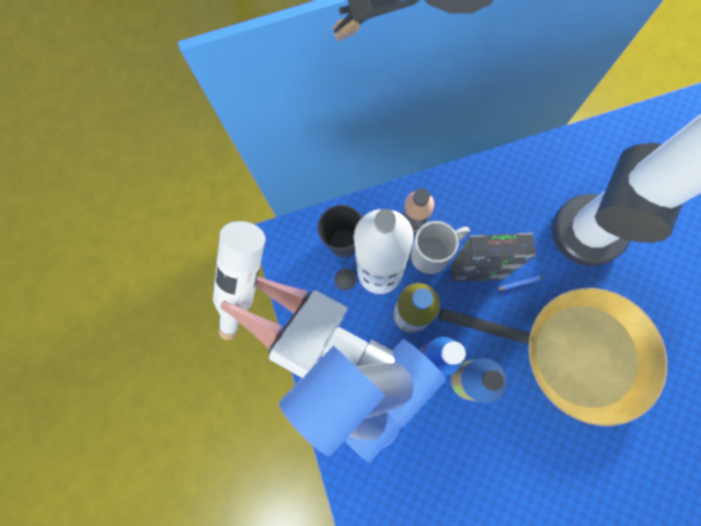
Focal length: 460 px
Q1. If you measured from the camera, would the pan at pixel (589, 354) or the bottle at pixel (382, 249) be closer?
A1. the bottle

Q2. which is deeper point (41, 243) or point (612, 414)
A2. point (41, 243)

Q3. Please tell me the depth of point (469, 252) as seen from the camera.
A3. 74.8 cm

